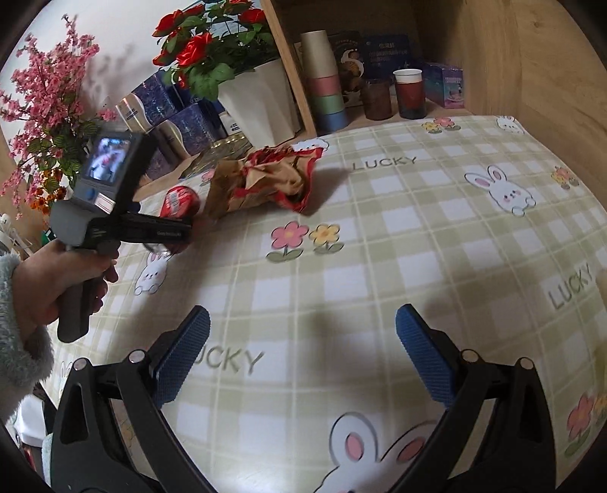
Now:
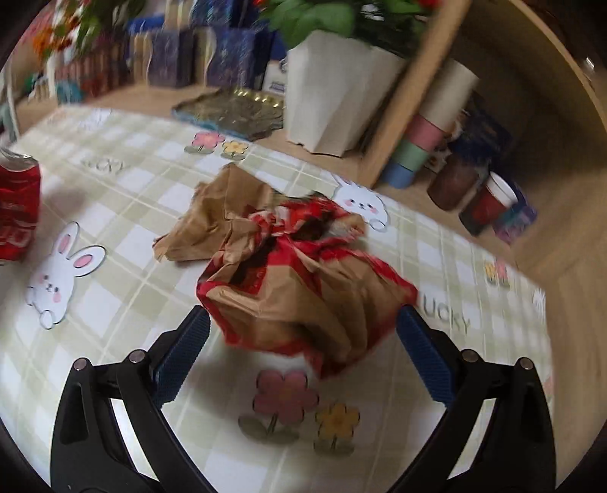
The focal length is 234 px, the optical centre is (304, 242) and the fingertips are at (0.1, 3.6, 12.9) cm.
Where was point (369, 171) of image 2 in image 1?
[309, 131]
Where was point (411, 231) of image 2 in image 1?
[347, 140]
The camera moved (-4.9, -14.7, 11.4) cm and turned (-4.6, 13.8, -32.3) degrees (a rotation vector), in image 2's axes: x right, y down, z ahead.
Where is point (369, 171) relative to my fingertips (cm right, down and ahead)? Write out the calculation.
Same point in image 1: (309, 131)
Lens distortion: too large to triangulate
Depth by eye ≈ 31.3 cm
Right of the camera ≈ 9.3 cm
Down from the camera ≈ -10.1 cm
Offset = (right, down, depth) - fingertips = (9.3, -10.1, 31.3) - (0.1, 3.6, 12.9) = (9.2, -13.7, 18.4) cm
Between the fingers? no
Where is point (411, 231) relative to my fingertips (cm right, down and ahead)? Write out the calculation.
Same point in image 1: (347, 140)
Lens distortion: too large to triangulate
Depth by eye ≈ 25.5 cm
Right of the camera ≈ 12.7 cm
Down from the camera ≈ -1.4 cm
Offset = (right, down, depth) - fingertips = (12.7, -1.4, 25.5) - (0.1, 3.6, 12.9) = (12.6, -5.0, 12.6) cm
Between the fingers? no
